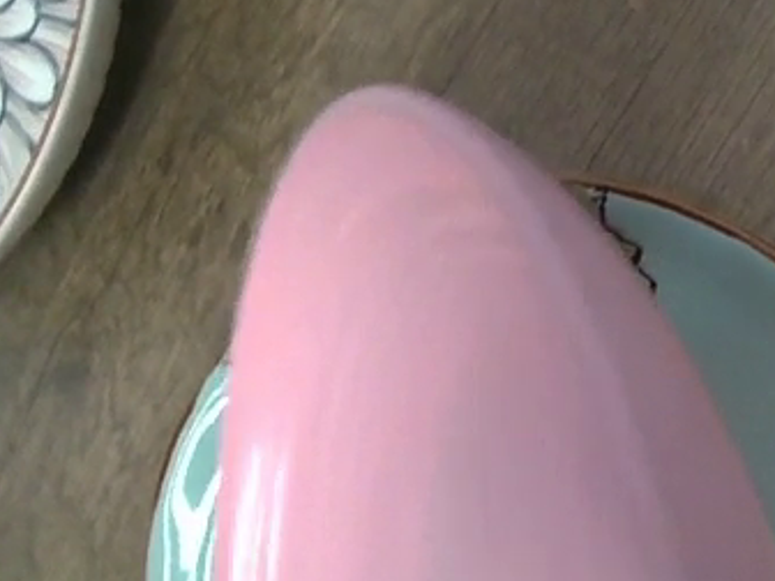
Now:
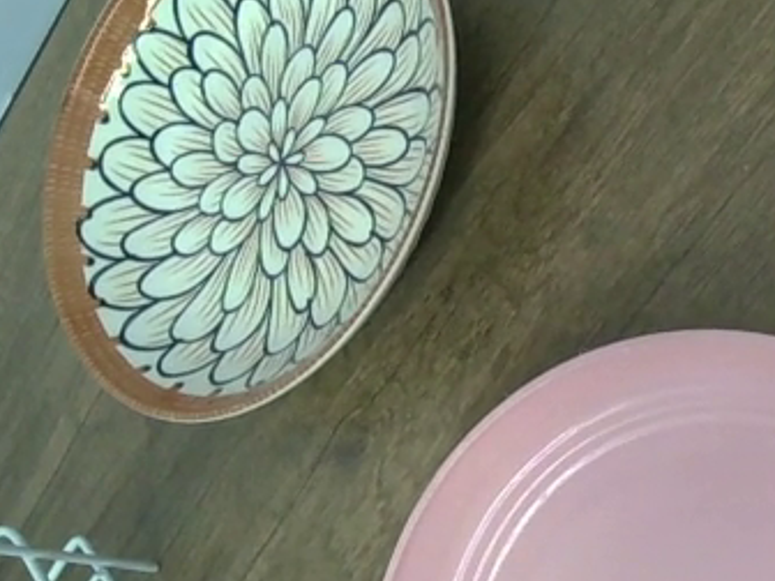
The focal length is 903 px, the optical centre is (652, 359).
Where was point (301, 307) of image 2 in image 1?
out of view
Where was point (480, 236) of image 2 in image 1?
[198, 82]
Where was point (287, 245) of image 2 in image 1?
out of view
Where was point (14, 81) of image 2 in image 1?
out of view
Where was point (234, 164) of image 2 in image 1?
out of view
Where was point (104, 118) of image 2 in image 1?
out of view
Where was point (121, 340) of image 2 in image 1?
out of view
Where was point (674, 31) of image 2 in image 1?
out of view
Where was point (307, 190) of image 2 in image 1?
out of view
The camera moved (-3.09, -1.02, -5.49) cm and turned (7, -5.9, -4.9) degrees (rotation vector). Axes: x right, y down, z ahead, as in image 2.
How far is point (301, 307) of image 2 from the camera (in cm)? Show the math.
Same point in image 1: out of view, so can't triangulate
Estimated depth: about 33.2 cm
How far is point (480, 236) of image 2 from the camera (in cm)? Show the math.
Same point in image 1: (198, 82)
Lens distortion: small
Corrected for the turn = (198, 82) rotated by (-7, 5.9, 4.9) degrees = (339, 177)
Shift in x = 339 - 480 = -141 px
Pixels from centre = 339 - 652 = -313 px
Depth = (focal length * move right - pixels from centre * move ahead) / shift = (903 * (-3.09) - (-313) * (-5.49)) / (-141) = (-2790.27 - 1718.37) / (-141) = -4508.64 / (-141) = 32.0 cm
